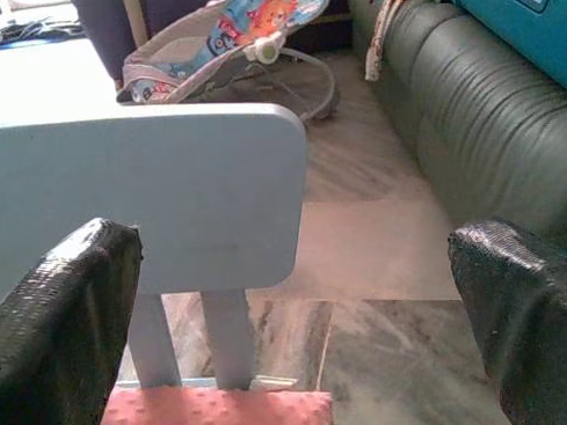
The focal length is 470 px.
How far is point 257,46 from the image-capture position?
48.58 inches

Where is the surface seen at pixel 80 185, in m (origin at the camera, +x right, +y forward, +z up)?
(-0.178, 0.402, 0.023)

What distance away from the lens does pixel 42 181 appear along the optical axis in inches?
15.69

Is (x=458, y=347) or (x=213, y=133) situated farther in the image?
(x=458, y=347)

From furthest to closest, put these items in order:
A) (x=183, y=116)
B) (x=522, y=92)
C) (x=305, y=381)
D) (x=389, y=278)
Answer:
1. (x=389, y=278)
2. (x=305, y=381)
3. (x=522, y=92)
4. (x=183, y=116)

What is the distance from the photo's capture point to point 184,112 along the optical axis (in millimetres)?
380

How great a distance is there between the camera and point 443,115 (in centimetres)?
93.3

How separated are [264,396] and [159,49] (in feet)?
4.043

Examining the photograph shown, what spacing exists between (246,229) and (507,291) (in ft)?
1.174

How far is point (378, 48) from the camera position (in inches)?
46.82

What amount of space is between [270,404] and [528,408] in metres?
0.459

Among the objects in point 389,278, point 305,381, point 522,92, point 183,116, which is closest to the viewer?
point 183,116

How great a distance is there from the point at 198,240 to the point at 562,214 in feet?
1.679

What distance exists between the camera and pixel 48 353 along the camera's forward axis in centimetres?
5.9

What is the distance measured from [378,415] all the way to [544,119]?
1.838ft

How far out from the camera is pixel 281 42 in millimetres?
1252

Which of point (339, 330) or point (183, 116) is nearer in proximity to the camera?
point (183, 116)

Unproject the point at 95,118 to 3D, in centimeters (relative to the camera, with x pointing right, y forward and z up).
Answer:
(-15.5, 37.8, 7.7)

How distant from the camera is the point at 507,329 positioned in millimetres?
83

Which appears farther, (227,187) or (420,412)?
(420,412)

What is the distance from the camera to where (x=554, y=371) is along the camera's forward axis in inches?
2.82

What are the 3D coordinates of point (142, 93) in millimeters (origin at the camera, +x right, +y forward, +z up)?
(-400, 1299, 335)

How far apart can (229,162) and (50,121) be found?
0.498 ft
